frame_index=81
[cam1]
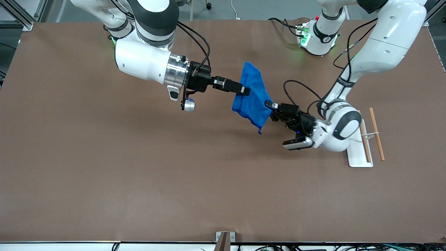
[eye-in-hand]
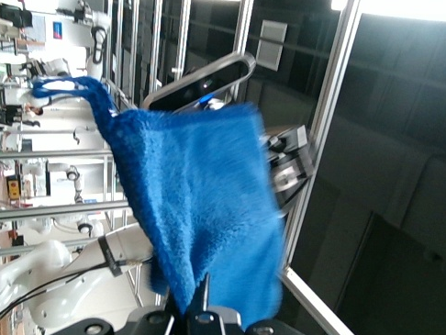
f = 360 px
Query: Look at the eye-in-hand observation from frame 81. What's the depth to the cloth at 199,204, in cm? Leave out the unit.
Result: 18.6
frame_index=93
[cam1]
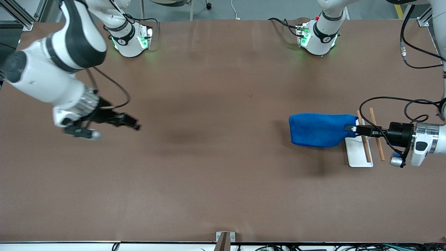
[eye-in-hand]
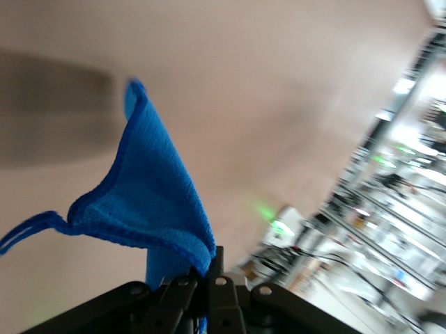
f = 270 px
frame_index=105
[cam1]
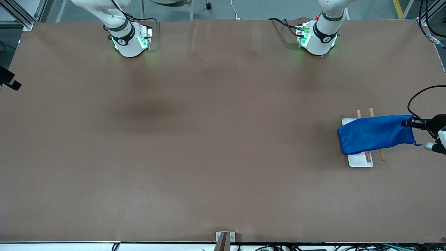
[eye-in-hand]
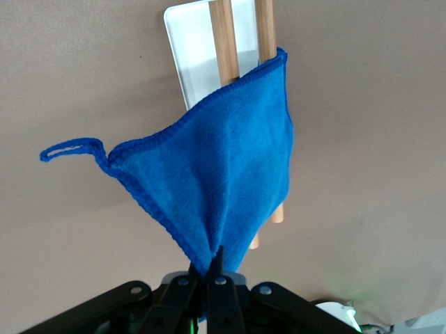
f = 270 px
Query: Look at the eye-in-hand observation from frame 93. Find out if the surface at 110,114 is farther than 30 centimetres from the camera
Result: yes
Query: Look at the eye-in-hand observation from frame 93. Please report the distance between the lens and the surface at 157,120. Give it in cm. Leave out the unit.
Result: 24.8
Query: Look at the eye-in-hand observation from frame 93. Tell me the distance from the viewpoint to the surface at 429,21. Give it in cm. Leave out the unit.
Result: 120.9
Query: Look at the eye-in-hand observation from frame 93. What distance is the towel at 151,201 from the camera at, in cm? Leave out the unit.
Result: 20.5
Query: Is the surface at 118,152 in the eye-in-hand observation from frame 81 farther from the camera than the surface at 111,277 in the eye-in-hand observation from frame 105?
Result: no
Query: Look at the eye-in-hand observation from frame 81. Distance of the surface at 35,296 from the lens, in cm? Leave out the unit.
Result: 79.5
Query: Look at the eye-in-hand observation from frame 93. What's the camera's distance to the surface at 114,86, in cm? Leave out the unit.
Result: 36.8
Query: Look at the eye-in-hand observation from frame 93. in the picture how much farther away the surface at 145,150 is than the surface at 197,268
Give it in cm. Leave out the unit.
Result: 8.0
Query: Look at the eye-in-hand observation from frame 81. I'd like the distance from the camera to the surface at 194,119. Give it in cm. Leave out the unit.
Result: 20.1
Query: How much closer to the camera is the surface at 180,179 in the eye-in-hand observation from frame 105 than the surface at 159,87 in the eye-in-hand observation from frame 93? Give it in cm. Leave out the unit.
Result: 26.1
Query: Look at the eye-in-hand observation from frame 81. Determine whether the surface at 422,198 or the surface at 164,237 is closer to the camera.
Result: surface at 164,237
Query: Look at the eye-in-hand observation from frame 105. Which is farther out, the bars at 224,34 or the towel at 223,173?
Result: bars
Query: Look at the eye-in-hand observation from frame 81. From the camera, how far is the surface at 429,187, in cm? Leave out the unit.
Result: 229.6
